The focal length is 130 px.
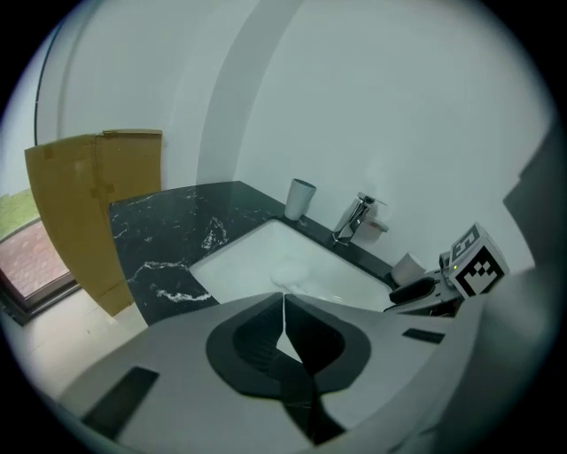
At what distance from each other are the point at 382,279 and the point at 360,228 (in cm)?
19.7

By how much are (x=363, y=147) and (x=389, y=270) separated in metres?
0.445

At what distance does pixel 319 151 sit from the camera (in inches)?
17.10

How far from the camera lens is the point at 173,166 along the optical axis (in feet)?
1.721

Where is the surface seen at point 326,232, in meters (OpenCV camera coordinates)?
(0.157, 0.020, 0.488)

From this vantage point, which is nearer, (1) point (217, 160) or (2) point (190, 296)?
(2) point (190, 296)

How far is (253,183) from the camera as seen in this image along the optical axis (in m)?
0.615

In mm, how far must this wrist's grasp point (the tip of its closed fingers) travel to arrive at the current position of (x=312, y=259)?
300

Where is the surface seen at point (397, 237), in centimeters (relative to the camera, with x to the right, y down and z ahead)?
(41.1, 3.5, 40.3)

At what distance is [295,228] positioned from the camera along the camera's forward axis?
1.490 ft

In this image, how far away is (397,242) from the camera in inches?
16.08

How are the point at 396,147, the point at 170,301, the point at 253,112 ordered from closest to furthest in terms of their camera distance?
the point at 170,301, the point at 396,147, the point at 253,112

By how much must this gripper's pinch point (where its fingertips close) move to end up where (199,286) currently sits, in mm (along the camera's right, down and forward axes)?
(-145, 43, 76)

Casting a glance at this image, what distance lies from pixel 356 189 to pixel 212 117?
58.1 cm

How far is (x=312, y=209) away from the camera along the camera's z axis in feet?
1.728

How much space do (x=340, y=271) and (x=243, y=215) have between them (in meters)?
0.346

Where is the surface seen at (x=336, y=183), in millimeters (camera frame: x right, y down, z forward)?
(185, -156, 450)

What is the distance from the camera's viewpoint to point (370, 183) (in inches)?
15.50

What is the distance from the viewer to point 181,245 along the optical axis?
0.233 metres

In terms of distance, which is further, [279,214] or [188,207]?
[279,214]

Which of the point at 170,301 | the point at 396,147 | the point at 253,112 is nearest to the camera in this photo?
the point at 170,301

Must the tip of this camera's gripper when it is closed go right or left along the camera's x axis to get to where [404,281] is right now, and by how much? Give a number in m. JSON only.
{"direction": "right", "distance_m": 0.361}

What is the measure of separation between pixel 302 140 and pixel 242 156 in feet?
1.004

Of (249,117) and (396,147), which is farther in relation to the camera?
(249,117)

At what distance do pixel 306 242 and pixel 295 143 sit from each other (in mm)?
374

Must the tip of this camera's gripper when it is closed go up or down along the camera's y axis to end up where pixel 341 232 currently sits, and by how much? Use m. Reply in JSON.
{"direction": "up", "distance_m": 0.035}

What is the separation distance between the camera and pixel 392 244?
421 mm
